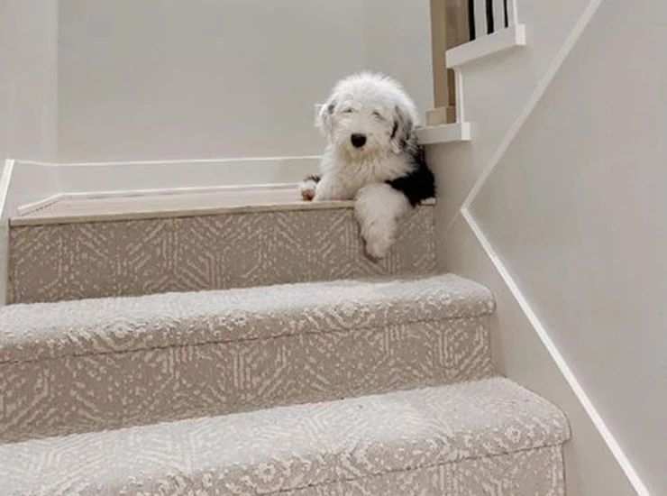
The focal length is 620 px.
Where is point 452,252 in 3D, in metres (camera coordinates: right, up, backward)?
(0.35, -0.01, -1.83)

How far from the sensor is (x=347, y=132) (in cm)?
197

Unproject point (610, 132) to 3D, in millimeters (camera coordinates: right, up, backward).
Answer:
(524, 219, -1177)

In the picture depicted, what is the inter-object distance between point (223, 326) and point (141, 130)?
210cm

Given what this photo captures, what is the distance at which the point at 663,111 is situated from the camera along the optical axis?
3.40 ft

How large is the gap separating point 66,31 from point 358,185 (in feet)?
6.50

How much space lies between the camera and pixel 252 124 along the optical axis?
3.36 metres

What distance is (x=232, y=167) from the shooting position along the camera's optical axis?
3.31 meters

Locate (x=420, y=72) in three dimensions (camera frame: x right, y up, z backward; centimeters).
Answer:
(40, 81, -287)

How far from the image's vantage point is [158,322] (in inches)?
53.8

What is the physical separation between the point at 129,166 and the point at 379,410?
2.26 metres

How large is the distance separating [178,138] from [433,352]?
2.18m

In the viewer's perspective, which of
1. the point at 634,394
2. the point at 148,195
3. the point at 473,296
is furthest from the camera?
the point at 148,195

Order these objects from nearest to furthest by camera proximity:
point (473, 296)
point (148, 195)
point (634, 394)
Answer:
point (634, 394) < point (473, 296) < point (148, 195)

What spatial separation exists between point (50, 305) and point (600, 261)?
1.27 metres

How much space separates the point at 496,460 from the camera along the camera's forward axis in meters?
1.27

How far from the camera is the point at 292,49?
339cm

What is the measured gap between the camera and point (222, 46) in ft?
10.8

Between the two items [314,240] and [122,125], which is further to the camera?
[122,125]

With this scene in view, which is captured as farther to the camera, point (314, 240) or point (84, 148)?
point (84, 148)

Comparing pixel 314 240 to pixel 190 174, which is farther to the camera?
pixel 190 174

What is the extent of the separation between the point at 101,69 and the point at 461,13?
79.0 inches

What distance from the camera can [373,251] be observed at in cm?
182
